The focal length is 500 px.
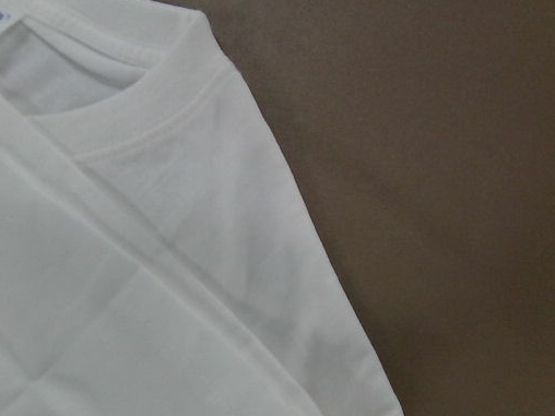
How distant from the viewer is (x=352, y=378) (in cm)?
18.2

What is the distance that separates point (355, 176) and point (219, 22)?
8.5 centimetres

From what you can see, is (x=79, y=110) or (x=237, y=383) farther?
(x=79, y=110)

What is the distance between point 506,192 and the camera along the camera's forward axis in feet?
0.609

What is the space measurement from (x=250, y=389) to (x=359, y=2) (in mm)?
156

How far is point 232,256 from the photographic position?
197mm

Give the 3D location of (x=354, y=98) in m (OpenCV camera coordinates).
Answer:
(0.030, -0.043, 0.198)

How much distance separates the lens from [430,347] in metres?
0.183

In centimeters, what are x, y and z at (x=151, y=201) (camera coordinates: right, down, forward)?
(-5.1, -0.3, 20.5)

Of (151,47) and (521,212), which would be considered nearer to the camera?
(521,212)

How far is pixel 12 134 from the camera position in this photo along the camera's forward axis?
0.218m

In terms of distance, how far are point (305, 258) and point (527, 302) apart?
0.082 meters

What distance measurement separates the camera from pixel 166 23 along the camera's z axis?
0.213 metres

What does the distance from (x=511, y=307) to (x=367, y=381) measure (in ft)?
0.193

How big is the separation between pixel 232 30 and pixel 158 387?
0.477 feet

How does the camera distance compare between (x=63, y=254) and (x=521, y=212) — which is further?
(x=63, y=254)

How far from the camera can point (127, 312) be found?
0.201 meters

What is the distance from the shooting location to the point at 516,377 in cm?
17.8

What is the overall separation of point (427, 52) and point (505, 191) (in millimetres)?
61

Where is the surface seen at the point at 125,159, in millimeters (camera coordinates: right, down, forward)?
(-63, -20, 209)

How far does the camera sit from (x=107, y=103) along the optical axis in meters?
0.213
